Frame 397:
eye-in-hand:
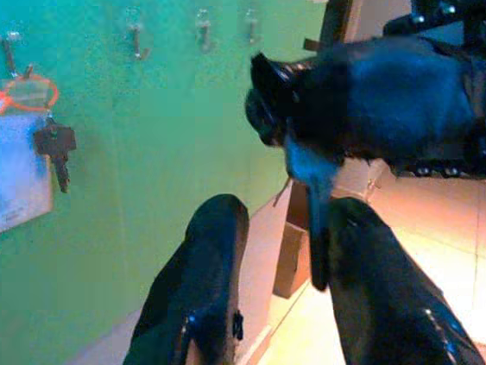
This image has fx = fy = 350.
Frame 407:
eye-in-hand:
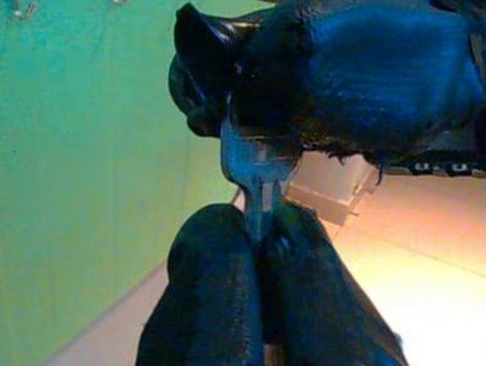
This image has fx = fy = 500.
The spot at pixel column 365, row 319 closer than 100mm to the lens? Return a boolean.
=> true
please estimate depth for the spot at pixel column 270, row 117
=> 73mm
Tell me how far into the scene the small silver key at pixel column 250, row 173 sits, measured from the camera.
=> 81mm
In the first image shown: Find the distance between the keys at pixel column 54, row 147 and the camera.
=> 258mm
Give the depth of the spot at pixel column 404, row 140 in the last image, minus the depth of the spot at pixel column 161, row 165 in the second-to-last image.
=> -296mm
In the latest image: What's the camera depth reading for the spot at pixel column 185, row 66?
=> 77mm
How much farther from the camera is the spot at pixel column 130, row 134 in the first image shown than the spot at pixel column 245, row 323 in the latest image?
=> 260mm
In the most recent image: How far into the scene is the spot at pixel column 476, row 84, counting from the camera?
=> 90mm
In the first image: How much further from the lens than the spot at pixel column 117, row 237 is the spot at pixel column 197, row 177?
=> 82mm
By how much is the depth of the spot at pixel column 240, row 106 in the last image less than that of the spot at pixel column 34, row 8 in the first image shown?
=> 151mm
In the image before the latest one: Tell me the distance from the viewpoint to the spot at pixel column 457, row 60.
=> 89mm
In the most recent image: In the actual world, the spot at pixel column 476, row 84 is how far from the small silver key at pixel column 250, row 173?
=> 43mm
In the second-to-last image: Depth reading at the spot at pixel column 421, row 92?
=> 80mm
